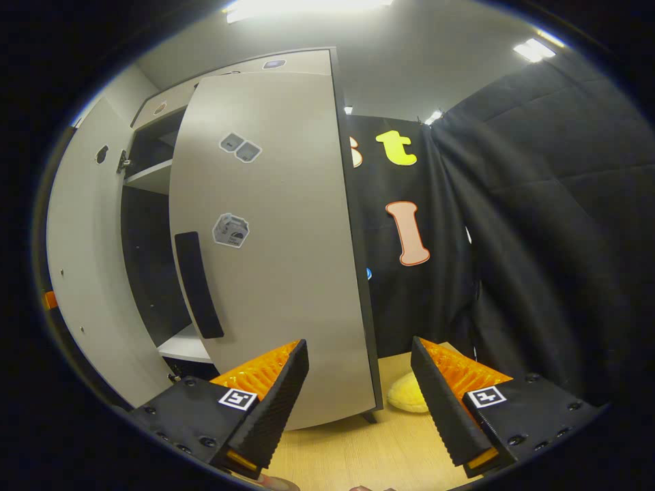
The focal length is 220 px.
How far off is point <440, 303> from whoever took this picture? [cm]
I'd estimate 85.8 cm.
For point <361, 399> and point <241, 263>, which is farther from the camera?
It's point <361, 399>.
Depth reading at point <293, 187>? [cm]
Estimated at 28.2 cm.
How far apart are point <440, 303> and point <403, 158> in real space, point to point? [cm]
Just about 83.6 cm.
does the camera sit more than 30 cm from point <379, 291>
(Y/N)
Y
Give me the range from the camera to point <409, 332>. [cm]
The depth is 83.2 cm.
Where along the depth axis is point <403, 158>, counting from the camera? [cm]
It's roughly 98.6 cm from the lens.
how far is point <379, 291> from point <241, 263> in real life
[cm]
About 65.8 cm.
